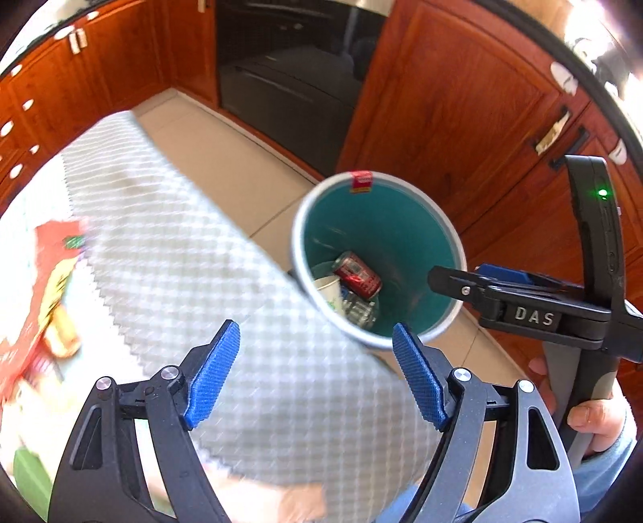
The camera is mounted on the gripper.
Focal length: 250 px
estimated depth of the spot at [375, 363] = 7.0 inches
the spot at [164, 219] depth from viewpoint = 7.4 inches
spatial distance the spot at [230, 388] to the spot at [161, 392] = 3.8 inches
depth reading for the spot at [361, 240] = 18.2 inches
